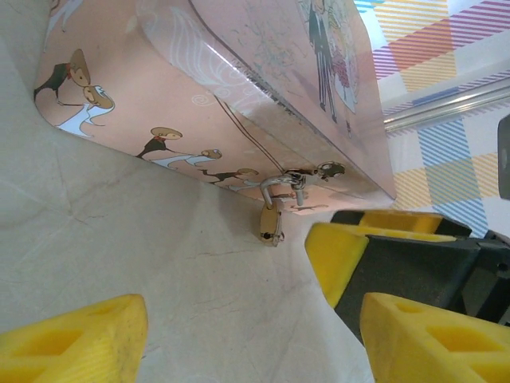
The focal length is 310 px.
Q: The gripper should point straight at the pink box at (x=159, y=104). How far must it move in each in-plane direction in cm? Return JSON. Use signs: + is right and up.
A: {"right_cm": -3.4, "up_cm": 5.1}
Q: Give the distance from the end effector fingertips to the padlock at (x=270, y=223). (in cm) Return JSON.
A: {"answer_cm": 13.8}
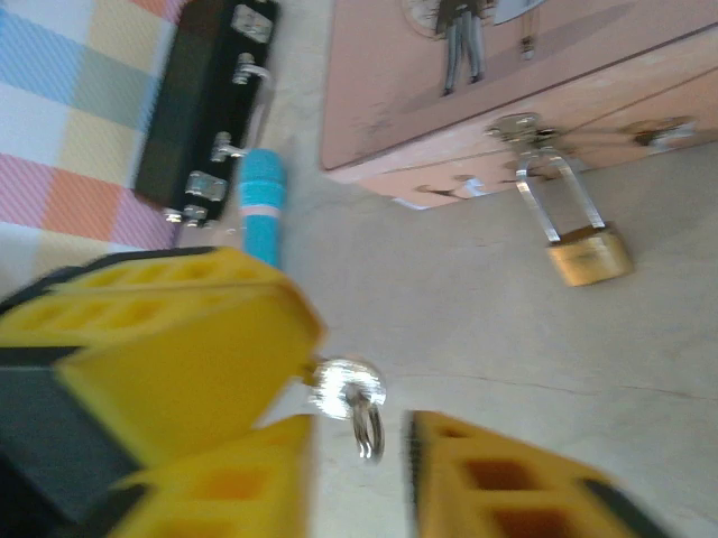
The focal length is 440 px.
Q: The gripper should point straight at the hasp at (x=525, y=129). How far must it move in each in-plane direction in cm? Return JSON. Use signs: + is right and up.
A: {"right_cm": 7.1, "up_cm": 4.4}
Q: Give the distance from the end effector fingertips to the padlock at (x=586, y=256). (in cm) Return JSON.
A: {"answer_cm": 16.4}
